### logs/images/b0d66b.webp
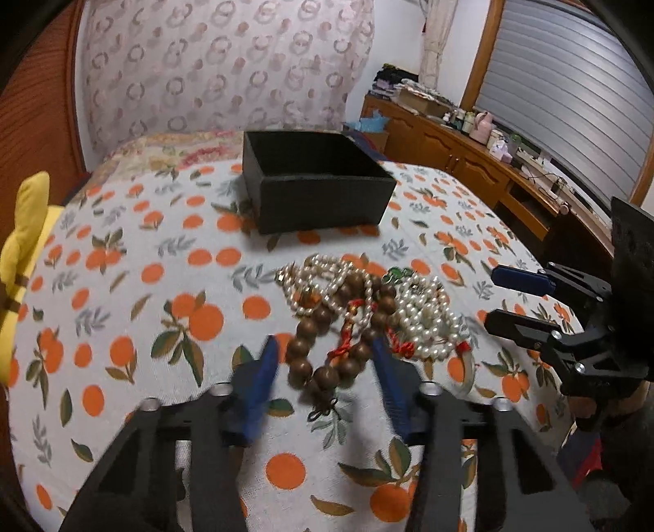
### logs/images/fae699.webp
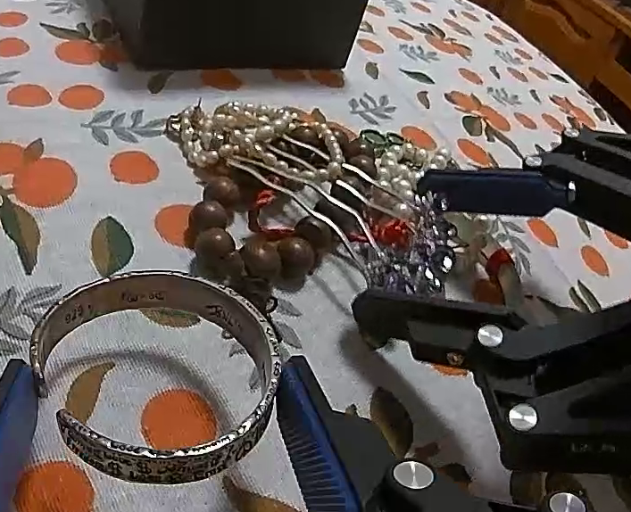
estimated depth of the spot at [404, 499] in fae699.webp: 7.9 cm
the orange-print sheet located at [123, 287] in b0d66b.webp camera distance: 14.9 cm
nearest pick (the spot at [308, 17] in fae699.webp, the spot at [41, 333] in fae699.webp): the spot at [41, 333] in fae699.webp
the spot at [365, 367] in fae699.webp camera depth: 18.0 cm
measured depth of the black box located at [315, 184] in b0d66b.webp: 19.2 cm
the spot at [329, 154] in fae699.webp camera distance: 22.6 cm
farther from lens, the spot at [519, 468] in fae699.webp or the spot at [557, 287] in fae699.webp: the spot at [557, 287] in fae699.webp
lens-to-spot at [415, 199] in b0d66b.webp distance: 32.7 cm
